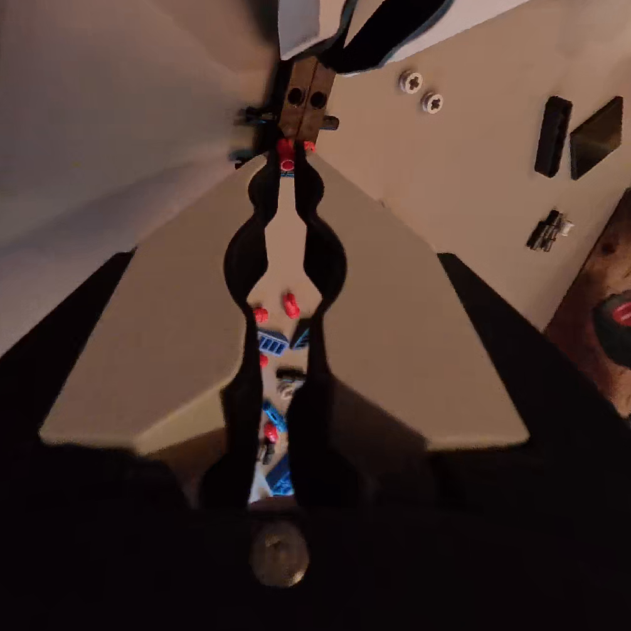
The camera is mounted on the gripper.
Q1. Is it point (105, 628) or point (4, 344) that's closer to the camera?
A1. point (105, 628)

Q2. How far away from the viewer does point (469, 350) sit in millimeters?
A2. roughly 80 mm

Q3. In this picture, how far from the camera is point (197, 463) in millimeters?
A3. roughly 76 mm

Q4. Quick one: depth of point (459, 305) in millimeters?
A4. roughly 87 mm

Q5. How far would I have to move to get from point (337, 367) to point (321, 626) in a straight line in millimeters?
A5. roughly 32 mm

Q6. How far does point (321, 626) lie from the point of view of this shot in millimeters?
A6. roughly 52 mm

Q7. How far from the camera would you say point (337, 367) is in millimeters?
A7. roughly 77 mm

